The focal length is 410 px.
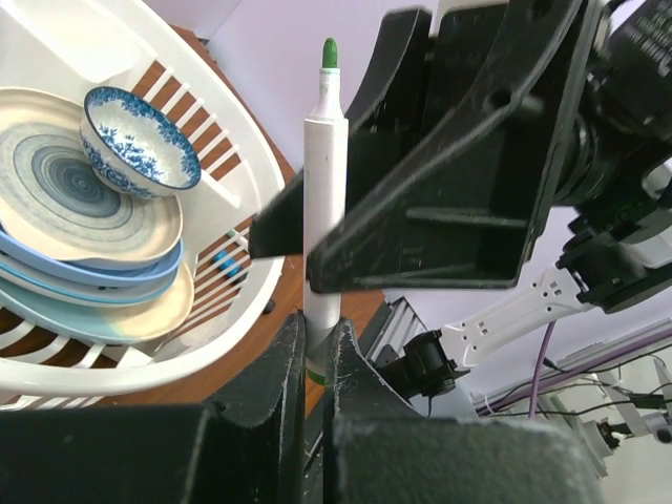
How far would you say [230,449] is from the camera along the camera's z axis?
46 mm

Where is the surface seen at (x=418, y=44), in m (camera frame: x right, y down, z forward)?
(0.031, -0.085, 0.164)

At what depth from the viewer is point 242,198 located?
46.3 centimetres

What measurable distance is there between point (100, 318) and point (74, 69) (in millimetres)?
243

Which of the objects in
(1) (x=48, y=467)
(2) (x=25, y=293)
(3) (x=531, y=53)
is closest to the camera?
(1) (x=48, y=467)

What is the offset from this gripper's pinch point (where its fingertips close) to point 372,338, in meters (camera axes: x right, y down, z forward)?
(0.062, 0.128, 0.605)

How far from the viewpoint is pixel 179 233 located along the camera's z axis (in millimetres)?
412

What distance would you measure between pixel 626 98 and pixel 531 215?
97 millimetres

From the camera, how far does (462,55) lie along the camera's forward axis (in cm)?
16.0

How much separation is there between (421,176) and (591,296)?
442 mm

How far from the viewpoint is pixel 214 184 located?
45.2 centimetres

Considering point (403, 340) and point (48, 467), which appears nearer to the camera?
point (48, 467)

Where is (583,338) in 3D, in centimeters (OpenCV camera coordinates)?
(49.1, 17.0, 82.8)

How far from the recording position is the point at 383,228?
122 mm

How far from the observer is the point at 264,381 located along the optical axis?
85mm

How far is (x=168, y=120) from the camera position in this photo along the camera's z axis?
0.435m

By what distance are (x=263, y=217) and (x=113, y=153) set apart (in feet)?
0.859

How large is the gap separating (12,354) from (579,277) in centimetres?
56.8

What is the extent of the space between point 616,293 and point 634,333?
43.1 centimetres

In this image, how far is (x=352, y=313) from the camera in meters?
0.743

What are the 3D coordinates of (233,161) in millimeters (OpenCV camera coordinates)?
(-129, -111, 483)

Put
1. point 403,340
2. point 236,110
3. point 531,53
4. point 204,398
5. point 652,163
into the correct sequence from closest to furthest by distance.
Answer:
point 204,398, point 531,53, point 652,163, point 236,110, point 403,340

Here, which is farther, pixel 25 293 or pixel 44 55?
pixel 44 55

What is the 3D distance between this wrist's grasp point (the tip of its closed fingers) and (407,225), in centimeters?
4.9

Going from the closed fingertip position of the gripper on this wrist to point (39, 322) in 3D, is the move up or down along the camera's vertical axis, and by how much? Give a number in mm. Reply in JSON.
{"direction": "down", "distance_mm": 23}

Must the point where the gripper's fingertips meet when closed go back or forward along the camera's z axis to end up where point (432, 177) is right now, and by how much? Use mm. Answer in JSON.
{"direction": "back", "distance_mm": 22}

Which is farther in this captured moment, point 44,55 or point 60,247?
point 44,55
